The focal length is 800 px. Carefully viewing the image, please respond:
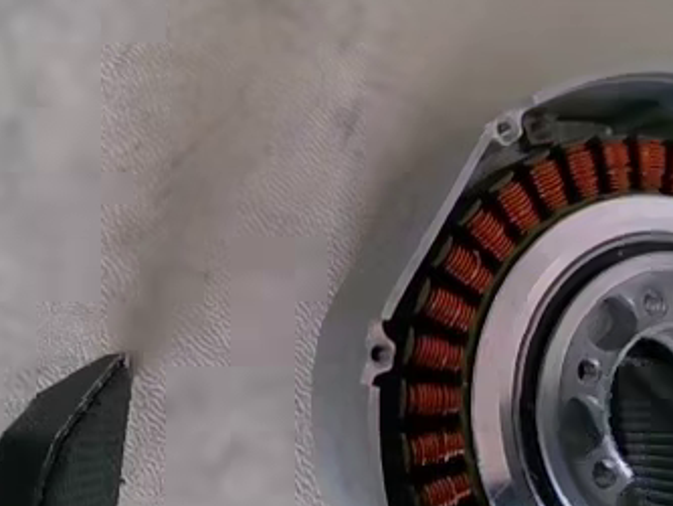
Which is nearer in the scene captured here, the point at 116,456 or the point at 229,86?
the point at 116,456

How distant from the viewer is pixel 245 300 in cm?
11.6

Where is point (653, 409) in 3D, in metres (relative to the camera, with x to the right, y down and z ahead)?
(0.038, 0.019, 0.098)

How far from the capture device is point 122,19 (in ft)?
0.37

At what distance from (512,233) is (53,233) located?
63 millimetres

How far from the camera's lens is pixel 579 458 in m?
0.11

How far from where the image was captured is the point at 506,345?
0.11 m

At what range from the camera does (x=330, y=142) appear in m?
0.12

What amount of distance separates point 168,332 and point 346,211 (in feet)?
0.11

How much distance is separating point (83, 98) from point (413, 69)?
0.05 meters

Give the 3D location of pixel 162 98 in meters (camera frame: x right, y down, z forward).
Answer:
(-0.025, -0.022, 0.113)

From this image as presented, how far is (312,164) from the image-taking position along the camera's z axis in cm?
12.2

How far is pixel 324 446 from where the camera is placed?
112 millimetres

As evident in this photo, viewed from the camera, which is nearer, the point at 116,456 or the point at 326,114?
the point at 116,456

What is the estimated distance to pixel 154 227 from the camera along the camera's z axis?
4.43 inches

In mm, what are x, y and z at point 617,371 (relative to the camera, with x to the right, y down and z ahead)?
(38, 16, 110)

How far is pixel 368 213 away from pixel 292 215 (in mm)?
12

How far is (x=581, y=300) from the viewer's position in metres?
0.11

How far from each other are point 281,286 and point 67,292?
31 mm
